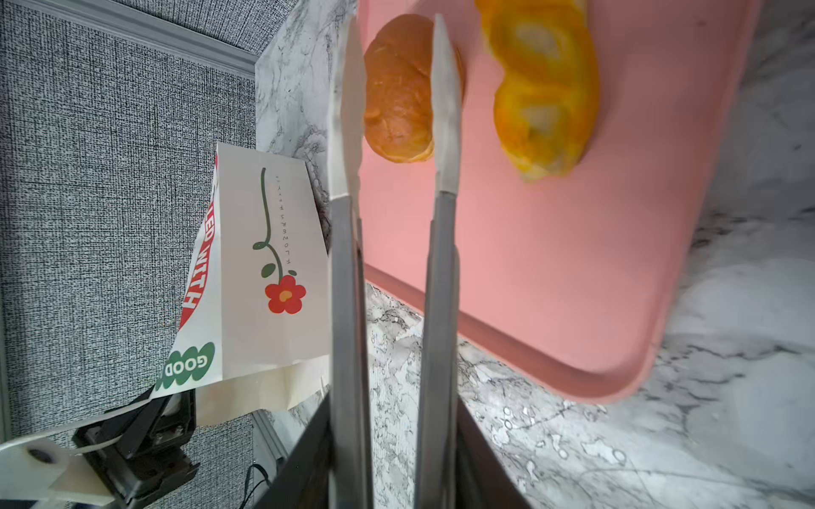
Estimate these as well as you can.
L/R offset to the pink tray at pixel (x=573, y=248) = Right: 9.7 cm.
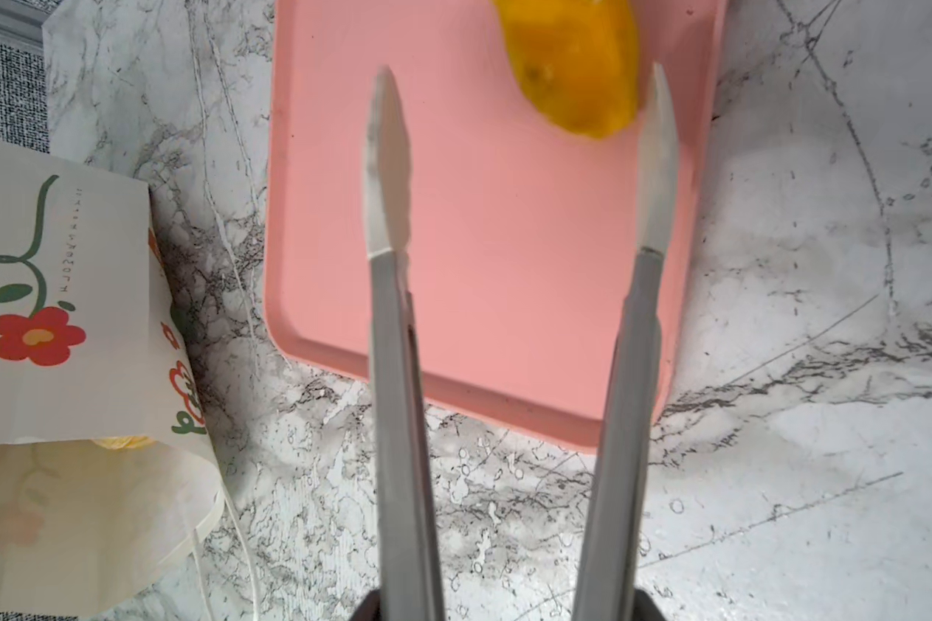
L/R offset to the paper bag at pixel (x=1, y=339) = Left: 28.3 cm.
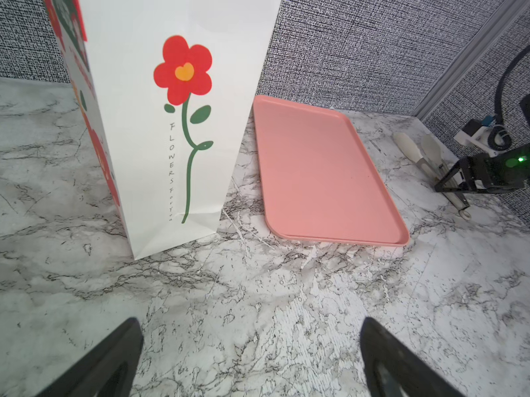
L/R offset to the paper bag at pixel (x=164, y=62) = Left: 5.0 cm.
